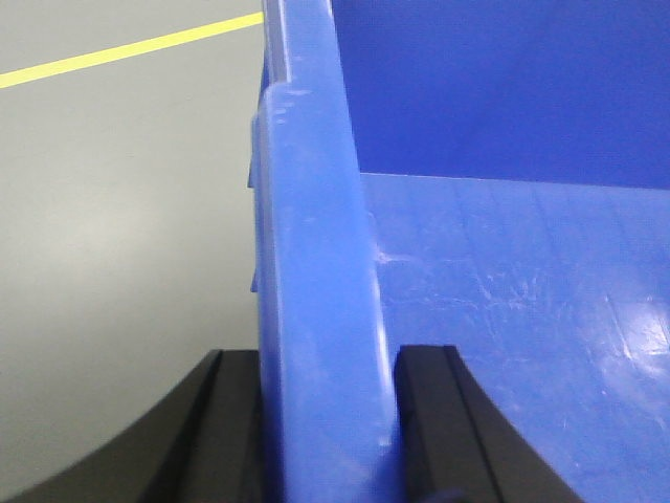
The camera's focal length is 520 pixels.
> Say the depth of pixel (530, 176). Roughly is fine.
33cm.
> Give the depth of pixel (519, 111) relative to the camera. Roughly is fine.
26cm.
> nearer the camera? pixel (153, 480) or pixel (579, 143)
Pixel (153, 480).
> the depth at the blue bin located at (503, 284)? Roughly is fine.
30cm.
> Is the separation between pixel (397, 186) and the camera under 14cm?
No.
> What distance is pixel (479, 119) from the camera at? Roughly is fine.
27cm.
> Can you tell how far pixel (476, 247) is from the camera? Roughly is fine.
32cm.
